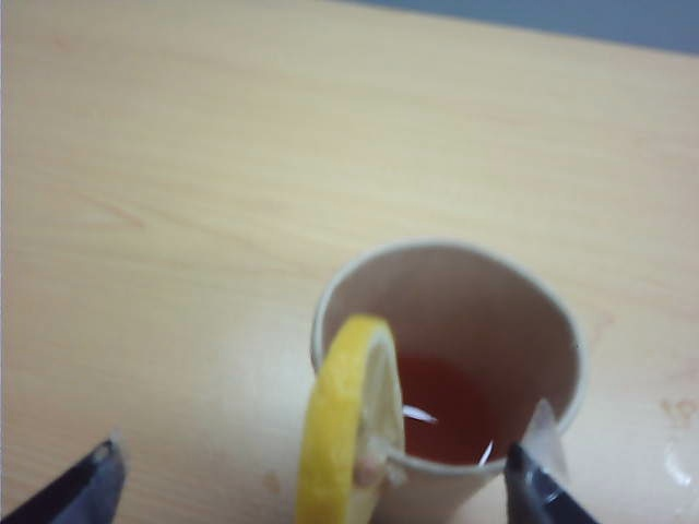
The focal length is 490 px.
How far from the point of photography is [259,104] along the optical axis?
386 millimetres

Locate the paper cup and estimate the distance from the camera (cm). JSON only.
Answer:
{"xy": [449, 357], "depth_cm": 18.9}

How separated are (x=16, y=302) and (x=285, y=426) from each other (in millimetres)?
150

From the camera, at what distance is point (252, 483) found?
0.193m

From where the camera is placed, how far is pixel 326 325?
0.137 metres

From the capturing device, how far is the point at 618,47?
1.642 feet

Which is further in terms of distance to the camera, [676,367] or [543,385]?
[676,367]

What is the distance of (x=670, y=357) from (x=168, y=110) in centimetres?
35.9

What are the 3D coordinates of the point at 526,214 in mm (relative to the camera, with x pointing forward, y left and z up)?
(315, -107, 31)

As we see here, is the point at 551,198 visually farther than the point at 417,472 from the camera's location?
Yes

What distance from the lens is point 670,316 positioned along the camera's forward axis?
26.5cm

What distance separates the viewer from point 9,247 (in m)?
0.269

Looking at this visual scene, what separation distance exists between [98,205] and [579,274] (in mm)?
282

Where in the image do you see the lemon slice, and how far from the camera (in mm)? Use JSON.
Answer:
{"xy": [346, 419], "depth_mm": 91}

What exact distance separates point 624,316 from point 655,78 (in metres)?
0.309

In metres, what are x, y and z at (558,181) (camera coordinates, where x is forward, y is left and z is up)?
(0.340, -0.137, 0.056)

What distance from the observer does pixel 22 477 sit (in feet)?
0.619

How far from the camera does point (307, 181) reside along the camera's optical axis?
1.065 ft
